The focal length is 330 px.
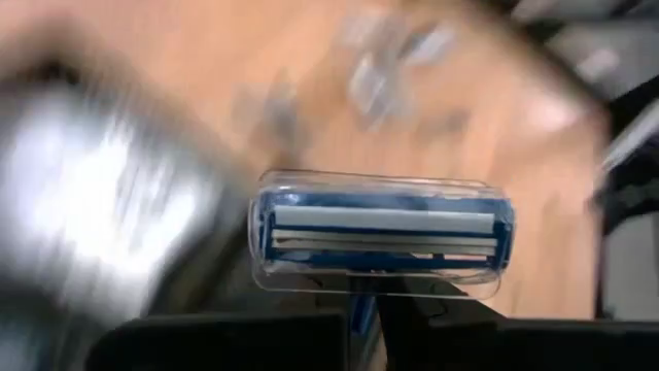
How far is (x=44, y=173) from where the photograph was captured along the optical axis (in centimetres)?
17.4

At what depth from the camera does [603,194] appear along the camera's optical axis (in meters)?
0.49

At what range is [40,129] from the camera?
0.621ft

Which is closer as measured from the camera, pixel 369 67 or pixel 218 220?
pixel 218 220

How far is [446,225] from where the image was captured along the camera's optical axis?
0.07 m

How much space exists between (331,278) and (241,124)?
246 millimetres

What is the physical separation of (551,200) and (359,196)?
0.46 metres

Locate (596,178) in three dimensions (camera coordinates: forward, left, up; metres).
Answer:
(0.497, -0.398, 0.015)

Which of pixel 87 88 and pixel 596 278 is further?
pixel 596 278

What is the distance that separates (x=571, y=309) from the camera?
0.37 meters

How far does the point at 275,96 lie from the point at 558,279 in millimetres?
375

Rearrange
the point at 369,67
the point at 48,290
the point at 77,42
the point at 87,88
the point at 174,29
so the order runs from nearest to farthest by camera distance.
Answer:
the point at 48,290 < the point at 87,88 < the point at 77,42 < the point at 174,29 < the point at 369,67

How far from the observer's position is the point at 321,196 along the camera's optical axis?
0.232 ft

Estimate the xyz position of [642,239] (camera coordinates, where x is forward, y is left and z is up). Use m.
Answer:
(0.484, -0.454, -0.074)

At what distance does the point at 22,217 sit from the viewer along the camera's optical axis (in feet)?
0.54

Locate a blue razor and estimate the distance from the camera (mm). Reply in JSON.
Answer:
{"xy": [382, 233], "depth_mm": 71}

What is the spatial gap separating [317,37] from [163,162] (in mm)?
244

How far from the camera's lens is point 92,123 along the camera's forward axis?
19.8 cm
